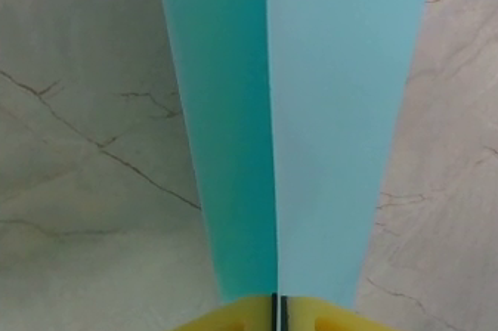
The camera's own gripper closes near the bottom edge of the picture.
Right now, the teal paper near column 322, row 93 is 5.5 centimetres from the gripper tips.
